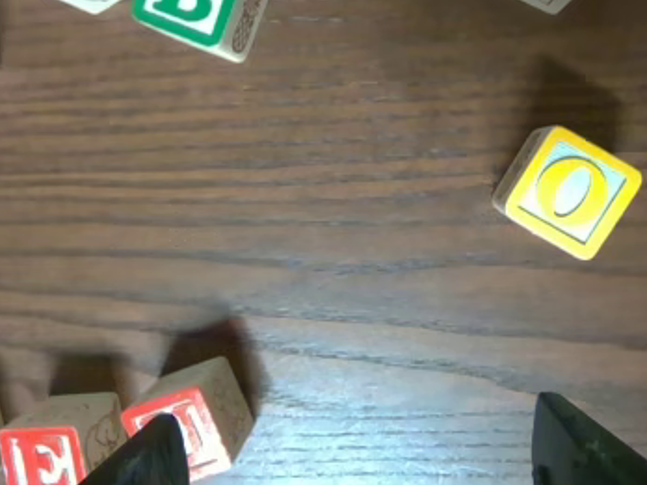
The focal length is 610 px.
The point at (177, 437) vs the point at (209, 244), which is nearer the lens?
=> the point at (177, 437)
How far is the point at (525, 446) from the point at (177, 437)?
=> about 16.1 centimeters
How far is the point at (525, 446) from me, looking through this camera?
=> about 21.5 centimeters
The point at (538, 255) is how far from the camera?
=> about 20.4 centimeters
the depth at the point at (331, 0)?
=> about 20.2 centimeters
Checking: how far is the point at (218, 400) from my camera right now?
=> about 20.6 centimeters
